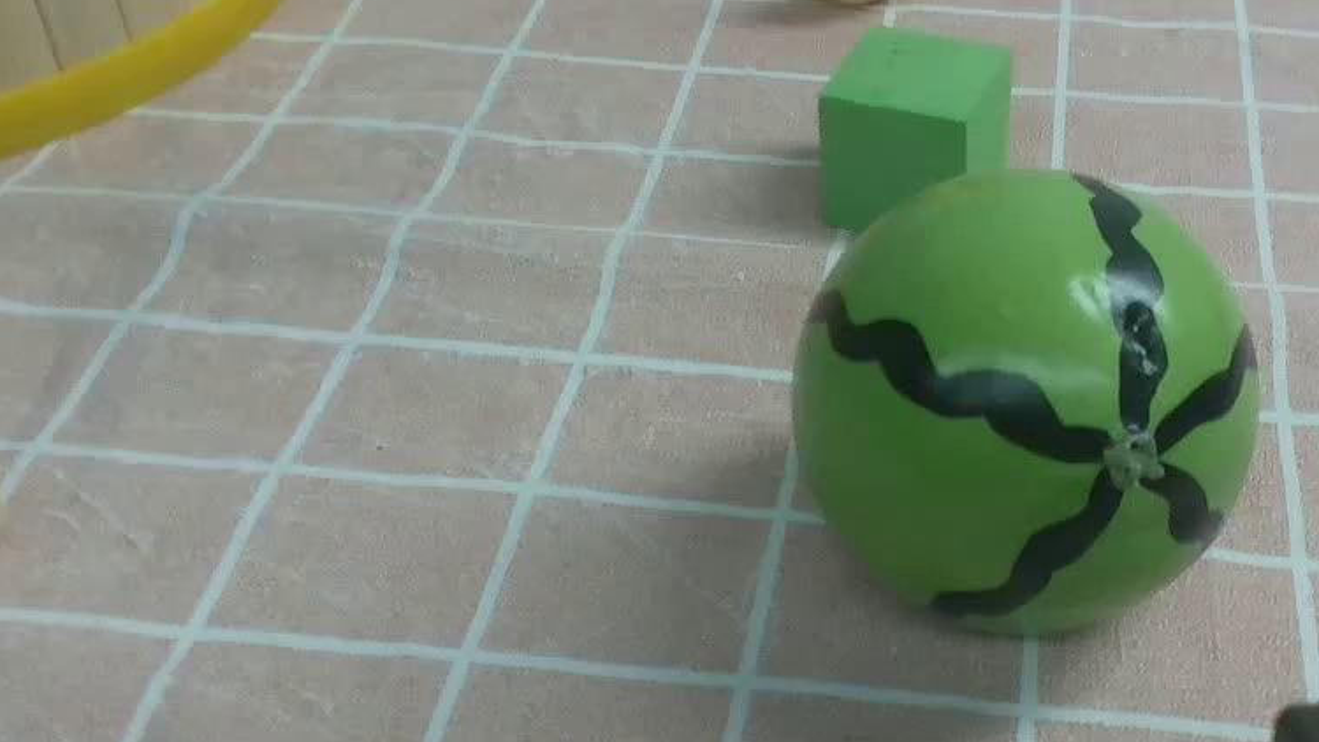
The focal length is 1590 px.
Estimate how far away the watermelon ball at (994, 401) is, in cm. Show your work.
Physical size ≈ 7.2 cm
Opposite edges: (794, 401), (1260, 401)
Apparent size = 1260 − 794 = 466 px
Depth = focal length × physical size ÷ apparent size = 1590 × 7.2 ÷ 466 = 24.6 cm
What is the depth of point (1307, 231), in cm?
36.6
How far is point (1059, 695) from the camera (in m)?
0.266
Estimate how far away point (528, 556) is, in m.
0.288
